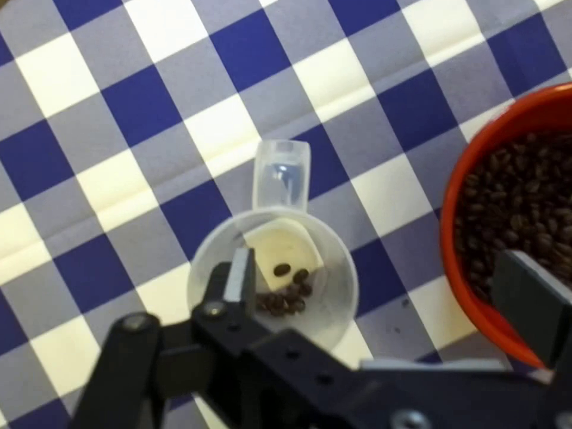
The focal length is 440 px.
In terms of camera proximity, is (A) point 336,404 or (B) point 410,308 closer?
(A) point 336,404

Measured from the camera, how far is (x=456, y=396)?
3.44 inches

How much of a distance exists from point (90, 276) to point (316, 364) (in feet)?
0.823

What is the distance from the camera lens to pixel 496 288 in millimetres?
159

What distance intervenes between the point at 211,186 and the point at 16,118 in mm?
137

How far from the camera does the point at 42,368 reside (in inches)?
11.84

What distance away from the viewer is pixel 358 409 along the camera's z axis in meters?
0.074

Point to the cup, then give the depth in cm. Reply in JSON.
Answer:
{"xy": [326, 309], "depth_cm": 28.3}

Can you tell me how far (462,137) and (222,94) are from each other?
0.161m

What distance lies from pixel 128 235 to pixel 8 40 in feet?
0.496

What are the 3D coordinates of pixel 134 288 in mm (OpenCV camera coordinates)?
(-103, 50, 297)

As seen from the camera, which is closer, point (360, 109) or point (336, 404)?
point (336, 404)

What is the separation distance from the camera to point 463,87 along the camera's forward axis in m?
0.288

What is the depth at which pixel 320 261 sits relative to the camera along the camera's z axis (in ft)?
0.937

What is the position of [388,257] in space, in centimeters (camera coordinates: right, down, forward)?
(6.9, 2.9, 29.3)

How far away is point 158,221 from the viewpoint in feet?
0.967

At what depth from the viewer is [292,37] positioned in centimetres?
28.8
